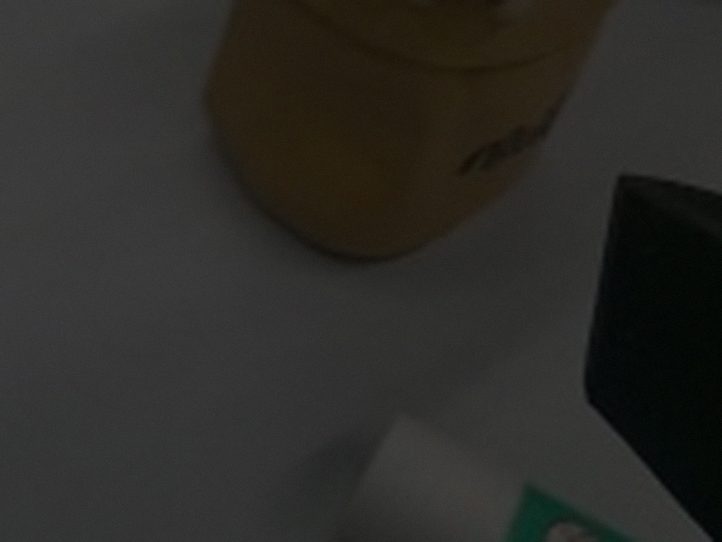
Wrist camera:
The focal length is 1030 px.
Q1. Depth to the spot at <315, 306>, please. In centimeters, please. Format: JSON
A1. {"value_cm": 23.0}

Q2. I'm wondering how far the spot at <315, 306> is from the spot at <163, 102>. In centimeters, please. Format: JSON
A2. {"value_cm": 6.8}

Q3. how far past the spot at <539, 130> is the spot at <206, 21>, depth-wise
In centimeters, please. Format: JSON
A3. {"value_cm": 4.6}

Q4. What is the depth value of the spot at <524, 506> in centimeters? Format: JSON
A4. {"value_cm": 18.6}

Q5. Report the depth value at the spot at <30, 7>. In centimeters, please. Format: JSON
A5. {"value_cm": 26.4}

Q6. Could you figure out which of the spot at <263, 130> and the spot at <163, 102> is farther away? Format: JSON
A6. {"value": "spot at <163, 102>"}

